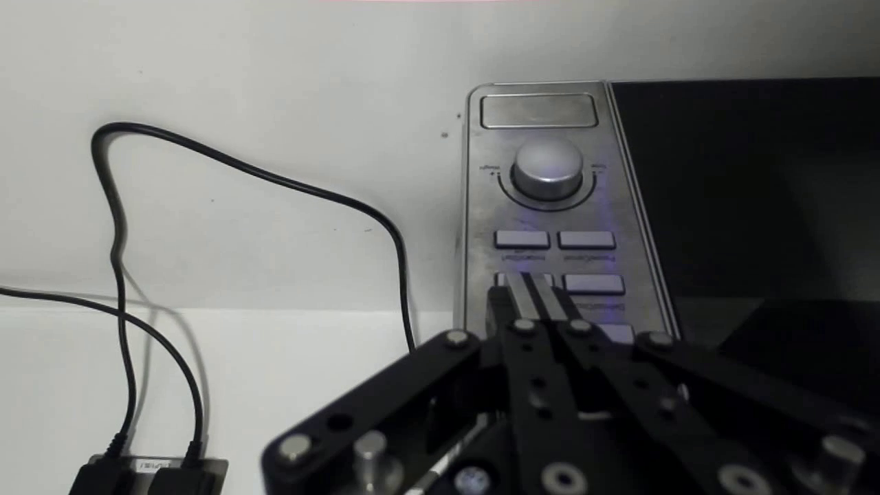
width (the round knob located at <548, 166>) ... 0.03 meters
